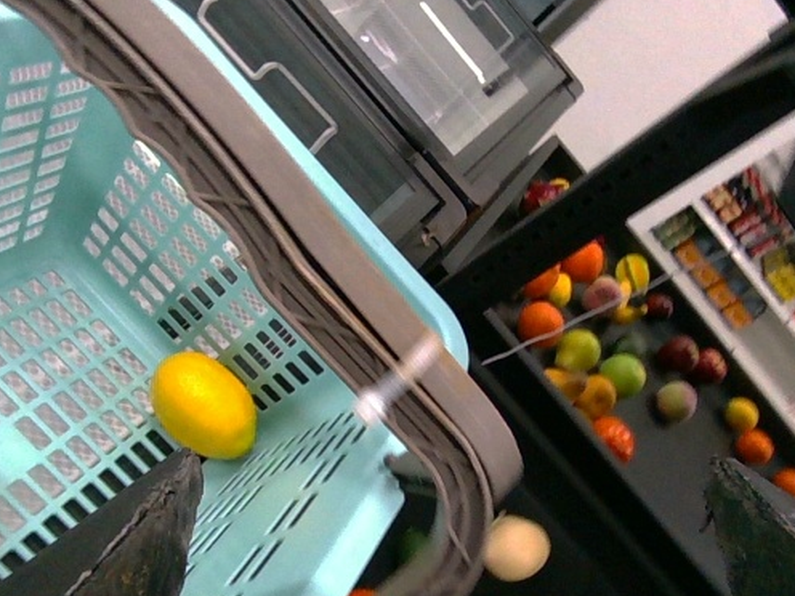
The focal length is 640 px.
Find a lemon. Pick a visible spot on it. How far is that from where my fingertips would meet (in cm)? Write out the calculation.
Where the fingertips would meet: pixel (452, 474), depth ≈ 10.2 cm
Lemon: pixel (204, 404), depth ≈ 41.2 cm
Ahead = object depth - fingertip depth = 41.2 - 10.2 = 31.0 cm
Right of the fingertips ≈ -13.3 cm
Down from the fingertips ≈ 2.1 cm
Straight-line distance = sqrt(ahead^2 + right^2 + down^2) = sqrt(31.0^2 + (-13.3)^2 + 2.1^2) = 33.8 cm
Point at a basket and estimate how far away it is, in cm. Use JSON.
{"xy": [29, 221], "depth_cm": 40.9}
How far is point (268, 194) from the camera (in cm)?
15.9
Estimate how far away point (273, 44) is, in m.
0.854
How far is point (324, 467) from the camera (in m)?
0.329
